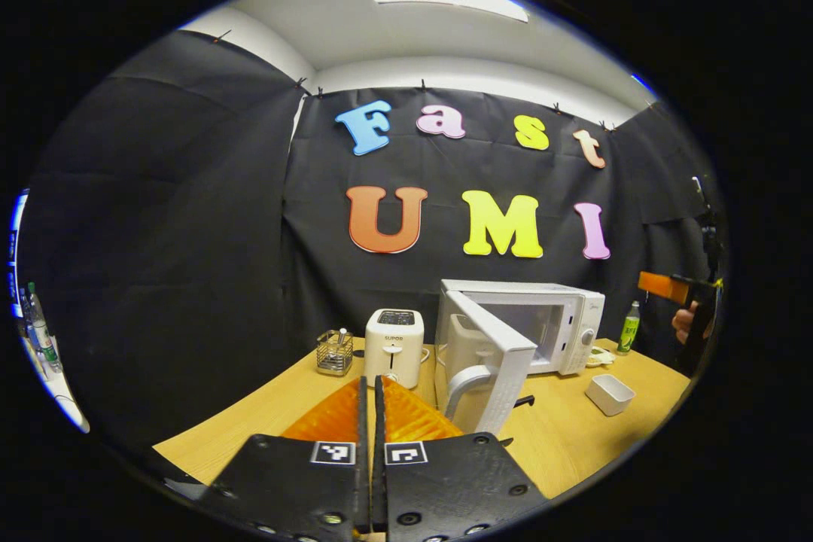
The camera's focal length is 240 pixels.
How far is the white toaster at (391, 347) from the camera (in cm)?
48.4
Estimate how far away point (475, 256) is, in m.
0.869
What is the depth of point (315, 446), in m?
0.062
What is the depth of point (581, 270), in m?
0.764
